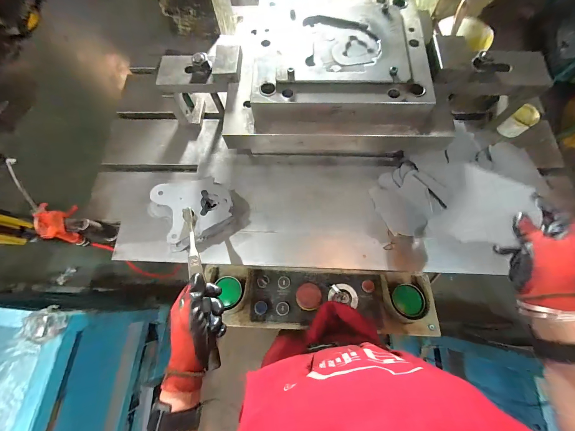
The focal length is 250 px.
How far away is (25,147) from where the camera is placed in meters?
1.715

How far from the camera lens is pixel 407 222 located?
0.540 metres

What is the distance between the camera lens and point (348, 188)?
575 millimetres

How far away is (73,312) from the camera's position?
552mm

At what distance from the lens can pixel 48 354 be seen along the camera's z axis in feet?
1.679

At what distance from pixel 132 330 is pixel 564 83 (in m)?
2.839

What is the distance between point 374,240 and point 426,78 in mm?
322

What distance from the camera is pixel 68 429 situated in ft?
1.954

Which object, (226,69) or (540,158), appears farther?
(540,158)

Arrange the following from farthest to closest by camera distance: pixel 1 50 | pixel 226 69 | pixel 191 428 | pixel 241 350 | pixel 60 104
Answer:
1. pixel 60 104
2. pixel 1 50
3. pixel 241 350
4. pixel 226 69
5. pixel 191 428

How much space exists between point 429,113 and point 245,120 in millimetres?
335

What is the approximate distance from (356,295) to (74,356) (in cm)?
69.4

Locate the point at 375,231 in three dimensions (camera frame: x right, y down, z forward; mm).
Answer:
(198, 36, 552)

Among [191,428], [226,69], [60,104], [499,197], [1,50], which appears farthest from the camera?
[60,104]

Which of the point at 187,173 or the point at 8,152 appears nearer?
the point at 187,173

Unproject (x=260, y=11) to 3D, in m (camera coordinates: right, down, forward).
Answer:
(-0.053, -0.407, 0.491)

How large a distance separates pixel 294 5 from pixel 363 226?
471mm

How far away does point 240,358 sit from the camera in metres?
0.561

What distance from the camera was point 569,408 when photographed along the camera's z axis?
0.911 ft

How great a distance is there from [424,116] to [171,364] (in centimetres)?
56.0

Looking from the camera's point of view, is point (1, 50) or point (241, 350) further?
point (1, 50)

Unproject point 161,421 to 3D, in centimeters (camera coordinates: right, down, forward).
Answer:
(-15.1, 24.9, 29.7)

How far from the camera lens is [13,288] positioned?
1.281 metres
